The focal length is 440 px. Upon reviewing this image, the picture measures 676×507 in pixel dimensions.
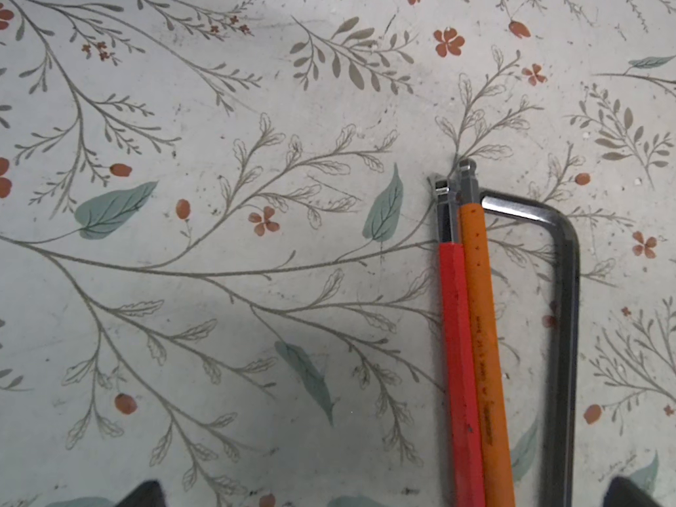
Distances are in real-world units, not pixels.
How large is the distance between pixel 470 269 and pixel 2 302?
0.178m

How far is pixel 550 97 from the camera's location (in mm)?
209

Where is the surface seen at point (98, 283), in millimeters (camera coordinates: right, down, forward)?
(-90, 11, 181)

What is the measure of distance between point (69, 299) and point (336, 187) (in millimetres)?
110

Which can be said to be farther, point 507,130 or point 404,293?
point 507,130

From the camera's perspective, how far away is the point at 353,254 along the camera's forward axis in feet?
0.607

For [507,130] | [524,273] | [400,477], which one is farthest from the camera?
[507,130]

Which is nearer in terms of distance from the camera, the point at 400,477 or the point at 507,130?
the point at 400,477

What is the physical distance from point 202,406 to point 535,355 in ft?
0.427

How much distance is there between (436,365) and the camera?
172 mm

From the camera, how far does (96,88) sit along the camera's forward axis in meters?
0.207

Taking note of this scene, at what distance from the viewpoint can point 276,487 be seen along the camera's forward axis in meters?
0.160

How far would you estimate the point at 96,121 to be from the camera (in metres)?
0.203

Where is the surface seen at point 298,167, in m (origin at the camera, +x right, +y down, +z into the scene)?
(-0.016, -0.035, 0.197)

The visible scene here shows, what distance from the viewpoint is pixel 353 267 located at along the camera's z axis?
18.4 centimetres

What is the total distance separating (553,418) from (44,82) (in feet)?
0.825

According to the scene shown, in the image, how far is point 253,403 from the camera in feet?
0.551

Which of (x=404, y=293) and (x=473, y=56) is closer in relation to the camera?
(x=404, y=293)

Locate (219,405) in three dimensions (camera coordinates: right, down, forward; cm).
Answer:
(-4.2, 5.2, 16.8)

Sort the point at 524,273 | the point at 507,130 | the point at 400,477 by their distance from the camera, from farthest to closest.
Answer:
the point at 507,130 → the point at 524,273 → the point at 400,477

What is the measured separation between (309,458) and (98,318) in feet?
0.305

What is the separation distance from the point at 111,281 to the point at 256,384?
68 millimetres

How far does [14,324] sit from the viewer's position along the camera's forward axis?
0.581 feet
